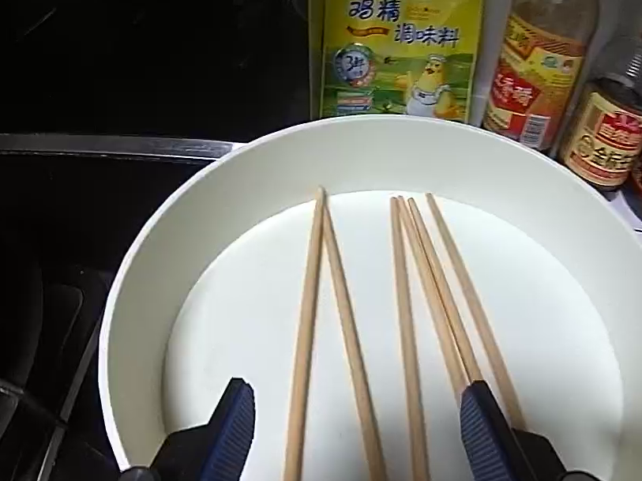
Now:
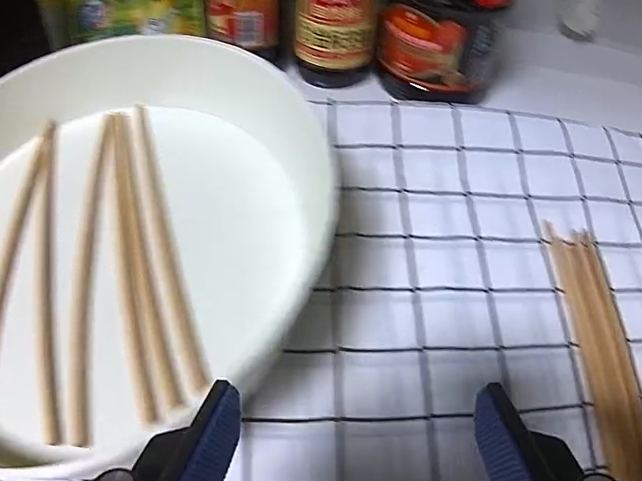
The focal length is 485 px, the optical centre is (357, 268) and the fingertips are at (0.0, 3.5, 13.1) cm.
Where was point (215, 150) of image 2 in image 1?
[520, 262]
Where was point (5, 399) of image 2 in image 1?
out of view
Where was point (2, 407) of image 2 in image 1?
out of view
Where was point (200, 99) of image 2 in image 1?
[502, 203]
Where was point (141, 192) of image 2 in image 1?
[455, 292]
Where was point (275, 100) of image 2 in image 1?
[599, 227]
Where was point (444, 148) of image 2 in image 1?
out of view
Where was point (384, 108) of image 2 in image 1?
out of view
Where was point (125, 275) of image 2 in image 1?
[455, 379]
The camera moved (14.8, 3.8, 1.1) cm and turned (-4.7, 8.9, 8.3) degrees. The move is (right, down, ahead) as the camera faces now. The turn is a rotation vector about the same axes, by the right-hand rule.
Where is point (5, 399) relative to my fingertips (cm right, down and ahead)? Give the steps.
In image 1: out of view, so can't triangulate
Depth ≈ 19.6 cm
Right of the camera ≈ -18.3 cm
Down from the camera ≈ 6.8 cm
From the fingertips = (right, down, depth) - fingertips = (-18.3, 6.8, 19.6) - (0.0, 3.5, 13.1) = (-18.3, 3.3, 6.5) cm
Between the fingers? no
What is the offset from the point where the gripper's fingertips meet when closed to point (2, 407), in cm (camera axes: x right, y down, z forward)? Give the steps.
In image 1: out of view, so can't triangulate
Depth ≈ 19.3 cm
Right of the camera ≈ -18.3 cm
Down from the camera ≈ 7.2 cm
From the fingertips = (right, down, depth) - fingertips = (-18.3, 7.2, 19.3) - (0.0, 3.5, 13.1) = (-18.3, 3.7, 6.2) cm
Between the fingers? no
